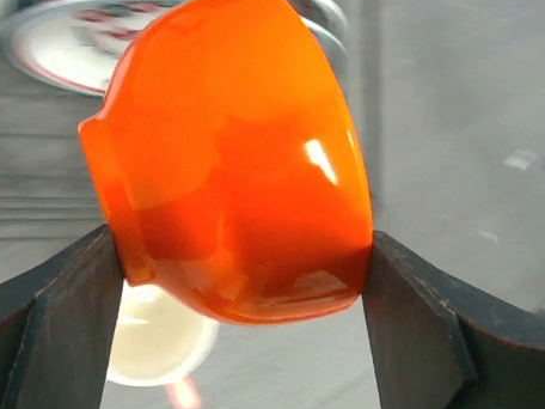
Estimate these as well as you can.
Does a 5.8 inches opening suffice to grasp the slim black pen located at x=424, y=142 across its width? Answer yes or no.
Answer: I don't see any slim black pen in this image.
